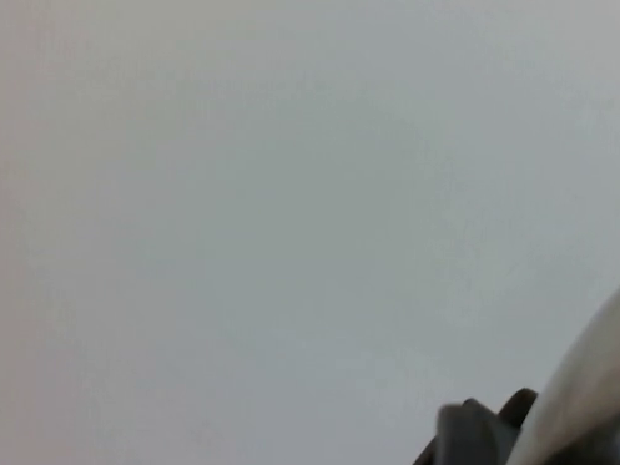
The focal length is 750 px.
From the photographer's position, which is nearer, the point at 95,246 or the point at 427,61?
the point at 427,61

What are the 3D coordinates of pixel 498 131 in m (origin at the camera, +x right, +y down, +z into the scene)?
(0.119, -0.064, 0.477)

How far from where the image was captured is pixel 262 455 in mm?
638

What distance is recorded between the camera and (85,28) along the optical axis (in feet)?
1.77

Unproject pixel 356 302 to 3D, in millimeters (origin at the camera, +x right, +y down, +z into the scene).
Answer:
(34, 51, 552)

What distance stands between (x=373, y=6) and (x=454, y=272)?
0.601 ft

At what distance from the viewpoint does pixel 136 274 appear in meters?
0.61

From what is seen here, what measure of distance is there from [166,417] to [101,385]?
66mm

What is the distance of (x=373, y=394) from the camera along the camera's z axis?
576 millimetres

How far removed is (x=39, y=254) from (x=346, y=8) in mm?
336

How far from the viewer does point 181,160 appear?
0.56m

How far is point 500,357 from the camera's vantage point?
0.53 meters

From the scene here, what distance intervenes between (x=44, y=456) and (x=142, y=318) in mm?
216

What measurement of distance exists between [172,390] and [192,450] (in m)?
0.06

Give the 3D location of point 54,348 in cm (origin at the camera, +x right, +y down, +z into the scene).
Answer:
(-22.5, 10.3, 67.6)

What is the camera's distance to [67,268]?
2.078 ft

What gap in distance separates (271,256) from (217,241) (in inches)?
1.71

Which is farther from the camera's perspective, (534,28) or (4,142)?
(4,142)

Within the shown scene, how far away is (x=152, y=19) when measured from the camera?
0.52m

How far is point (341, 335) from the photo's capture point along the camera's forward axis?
56.7cm
